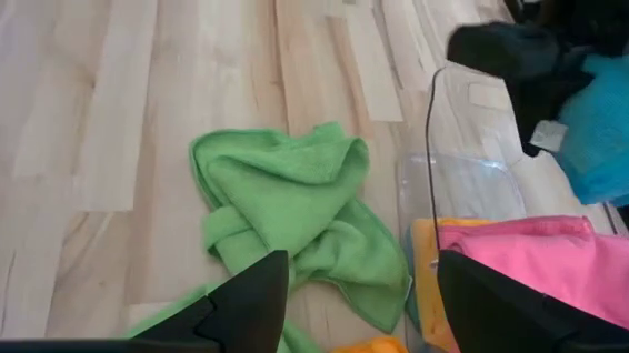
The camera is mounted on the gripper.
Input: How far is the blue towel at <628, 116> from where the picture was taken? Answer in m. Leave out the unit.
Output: 0.208
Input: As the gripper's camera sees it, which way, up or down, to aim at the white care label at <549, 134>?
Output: up
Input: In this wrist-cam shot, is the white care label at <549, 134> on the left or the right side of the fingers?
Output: right
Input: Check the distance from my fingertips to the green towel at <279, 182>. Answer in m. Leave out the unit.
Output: 0.203
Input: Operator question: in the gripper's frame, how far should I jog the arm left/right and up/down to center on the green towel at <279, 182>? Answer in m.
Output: left 0.057; down 0.035
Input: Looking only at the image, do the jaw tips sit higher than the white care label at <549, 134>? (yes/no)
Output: no
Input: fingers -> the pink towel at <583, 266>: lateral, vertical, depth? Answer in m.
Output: right 0.155; down 0.068; forward 0.111
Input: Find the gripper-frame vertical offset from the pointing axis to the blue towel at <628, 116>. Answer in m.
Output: up 0.030
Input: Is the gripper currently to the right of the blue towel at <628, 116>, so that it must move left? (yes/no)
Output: no
